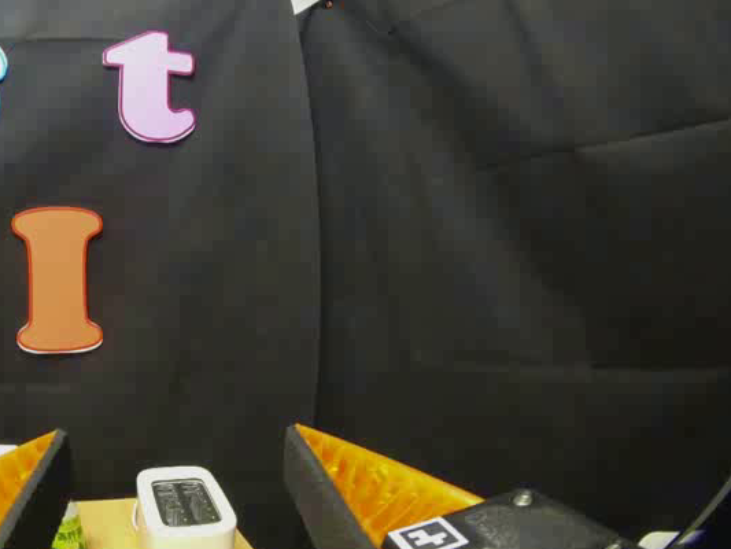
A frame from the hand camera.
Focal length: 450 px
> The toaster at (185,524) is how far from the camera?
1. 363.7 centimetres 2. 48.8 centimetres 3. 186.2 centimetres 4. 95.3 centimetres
2
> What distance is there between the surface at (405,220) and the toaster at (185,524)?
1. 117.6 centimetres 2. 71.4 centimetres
2
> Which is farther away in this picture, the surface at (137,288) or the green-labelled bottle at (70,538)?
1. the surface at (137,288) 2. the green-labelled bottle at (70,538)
1
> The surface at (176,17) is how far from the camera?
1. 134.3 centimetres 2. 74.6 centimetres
2
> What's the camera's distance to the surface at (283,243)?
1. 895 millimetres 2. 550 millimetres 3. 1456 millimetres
1
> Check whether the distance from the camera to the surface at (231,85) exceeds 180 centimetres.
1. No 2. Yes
1
